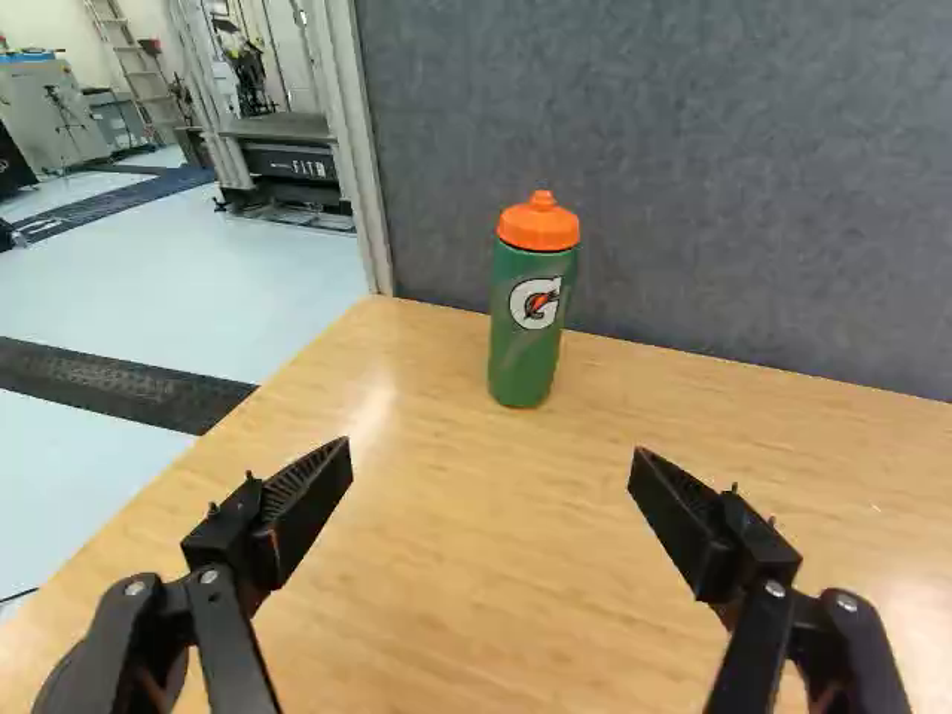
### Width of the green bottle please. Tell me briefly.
2.7 inches wide.

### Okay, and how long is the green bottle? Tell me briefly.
Around 8.5 inches long.

